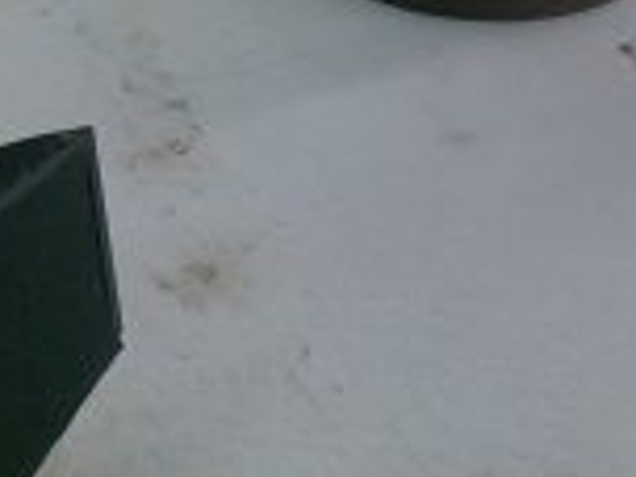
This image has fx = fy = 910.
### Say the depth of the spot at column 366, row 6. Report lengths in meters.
0.246 m

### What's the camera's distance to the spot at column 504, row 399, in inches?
6.0 in

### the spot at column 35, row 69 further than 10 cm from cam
yes

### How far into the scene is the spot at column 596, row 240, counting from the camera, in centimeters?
17.7 cm

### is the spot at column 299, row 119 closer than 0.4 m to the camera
yes

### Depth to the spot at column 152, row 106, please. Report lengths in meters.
0.214 m

